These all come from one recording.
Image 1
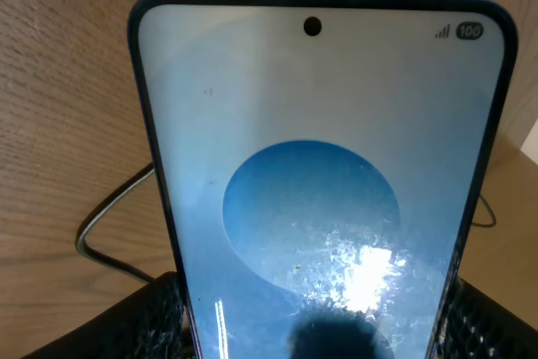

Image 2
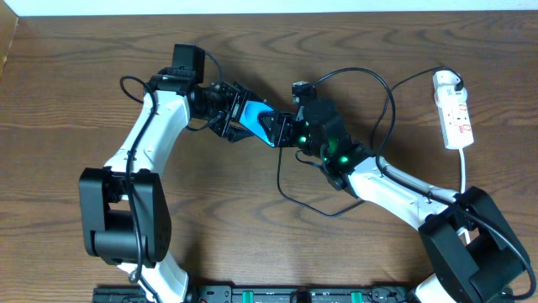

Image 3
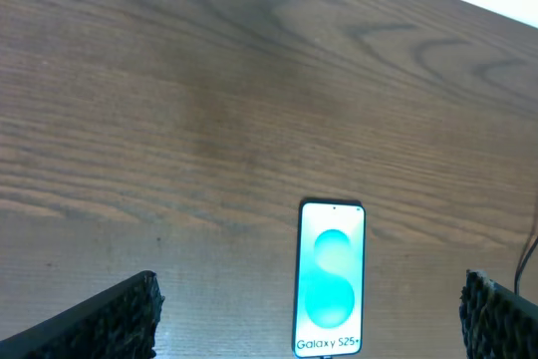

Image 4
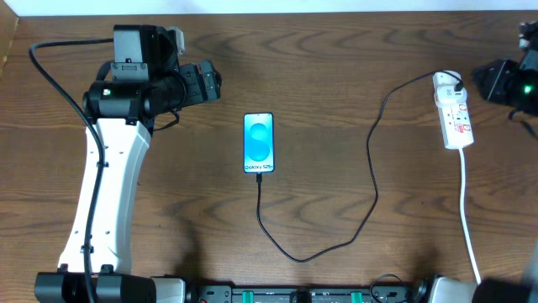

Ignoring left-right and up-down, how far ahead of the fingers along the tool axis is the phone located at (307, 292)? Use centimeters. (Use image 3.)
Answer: I'd say 17.5 cm.
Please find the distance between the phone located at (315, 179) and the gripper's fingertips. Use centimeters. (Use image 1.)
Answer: About 4.1 cm.
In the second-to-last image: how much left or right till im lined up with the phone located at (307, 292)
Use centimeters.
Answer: Estimate: 1.0 cm left.
